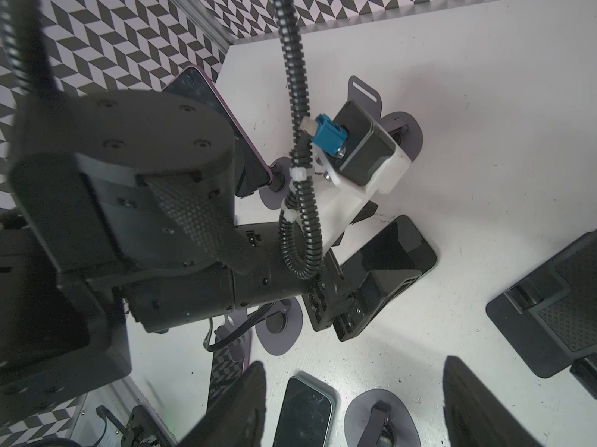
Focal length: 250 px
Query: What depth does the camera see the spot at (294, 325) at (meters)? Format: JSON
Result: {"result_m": 0.343}
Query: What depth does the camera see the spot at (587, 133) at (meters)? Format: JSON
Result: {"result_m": 0.209}
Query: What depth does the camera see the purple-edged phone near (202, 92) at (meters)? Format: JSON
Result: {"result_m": 0.325}
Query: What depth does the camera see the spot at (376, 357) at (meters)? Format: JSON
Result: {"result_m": 0.270}
